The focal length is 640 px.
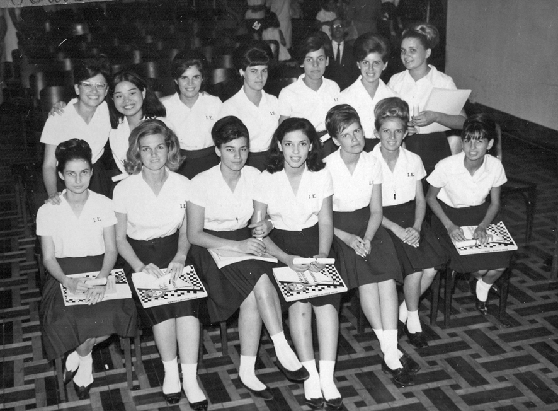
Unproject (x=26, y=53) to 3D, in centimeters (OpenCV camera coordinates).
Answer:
(-273, -165, 693)

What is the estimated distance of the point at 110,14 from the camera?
8.09 m

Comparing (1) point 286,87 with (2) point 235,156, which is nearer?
(2) point 235,156

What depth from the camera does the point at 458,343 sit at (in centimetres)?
381

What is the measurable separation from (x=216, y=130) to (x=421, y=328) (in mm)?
1722

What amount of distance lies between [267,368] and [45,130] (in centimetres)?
208

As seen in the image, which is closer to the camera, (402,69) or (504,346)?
(504,346)

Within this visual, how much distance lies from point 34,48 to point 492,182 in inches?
204

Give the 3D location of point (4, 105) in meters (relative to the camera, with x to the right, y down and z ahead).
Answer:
(-3.60, -1.31, 8.39)

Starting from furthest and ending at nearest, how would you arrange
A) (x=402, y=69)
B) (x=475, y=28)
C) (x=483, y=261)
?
1. (x=475, y=28)
2. (x=402, y=69)
3. (x=483, y=261)

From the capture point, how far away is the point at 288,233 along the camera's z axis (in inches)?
146

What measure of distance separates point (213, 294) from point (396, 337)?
1.05 metres

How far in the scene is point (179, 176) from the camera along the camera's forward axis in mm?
3635

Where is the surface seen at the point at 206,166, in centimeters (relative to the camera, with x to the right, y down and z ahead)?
(-50, -27, 436)

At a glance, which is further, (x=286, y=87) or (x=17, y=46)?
(x=17, y=46)

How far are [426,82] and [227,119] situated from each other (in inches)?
71.2

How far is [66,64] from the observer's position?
20.7ft

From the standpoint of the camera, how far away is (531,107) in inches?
296

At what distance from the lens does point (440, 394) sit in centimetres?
333

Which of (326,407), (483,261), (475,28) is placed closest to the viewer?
(326,407)

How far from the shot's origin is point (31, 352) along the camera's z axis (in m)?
3.78

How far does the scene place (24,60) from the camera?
6.84 metres

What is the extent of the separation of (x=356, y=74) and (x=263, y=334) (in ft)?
8.28
